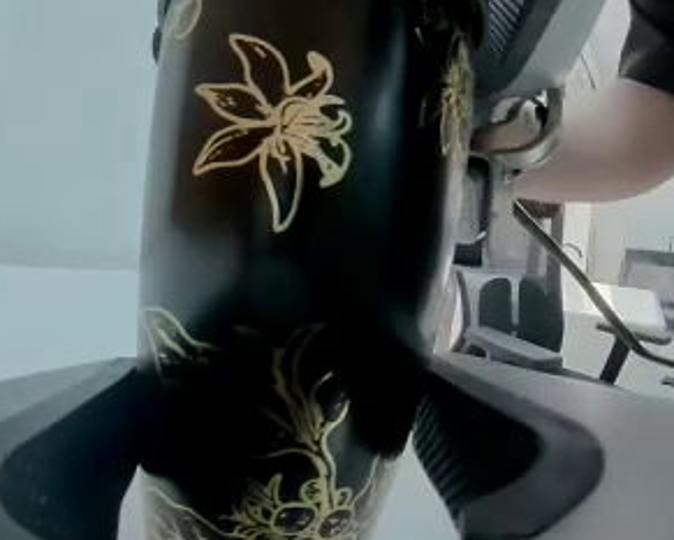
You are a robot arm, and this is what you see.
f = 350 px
Let me know the depth of the travel cup near (302, 232). If it isn't there, say "N/A".
approx. 7.1 cm
